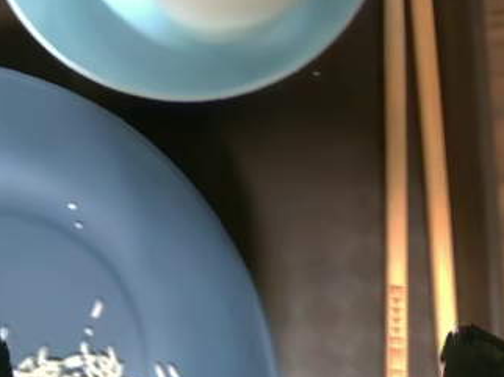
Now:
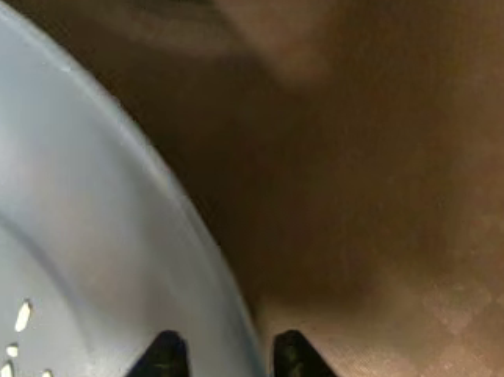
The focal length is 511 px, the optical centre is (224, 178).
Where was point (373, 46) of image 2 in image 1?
[283, 129]
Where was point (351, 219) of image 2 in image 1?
[273, 239]
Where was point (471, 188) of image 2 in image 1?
[347, 217]
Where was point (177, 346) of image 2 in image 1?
on the gripper
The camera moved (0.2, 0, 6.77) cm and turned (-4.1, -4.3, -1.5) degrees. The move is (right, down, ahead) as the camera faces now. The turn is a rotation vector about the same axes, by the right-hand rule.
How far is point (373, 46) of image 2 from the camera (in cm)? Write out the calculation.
Match in image 1: (283, 129)
Lens distortion: small
With the camera's turn undone = (283, 129) rotated by (4.1, 4.3, 1.5) degrees = (325, 93)
Disparity in x = 325 - 373 = -48 px
Pixels from centre = 325 - 224 = 101 px
Depth = (focal length * move right - pixels from centre * move ahead) / disparity = (511 * 0.2 - 101 * 6.77) / (-48) = (102.2 - 683.77) / (-48) = -581.57 / (-48) = 12.1 cm
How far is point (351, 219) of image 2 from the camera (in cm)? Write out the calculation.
Match in image 1: (273, 239)
Lens distortion: small
With the camera's turn undone = (273, 239) rotated by (4.1, 4.3, 1.5) degrees = (311, 204)
Disparity in x = 311 - 351 = -40 px
Pixels from centre = 311 - 224 = 87 px
Depth = (focal length * move right - pixels from centre * move ahead) / disparity = (511 * 0.2 - 87 * 6.77) / (-40) = (102.2 - 588.99) / (-40) = -486.79 / (-40) = 12.2 cm
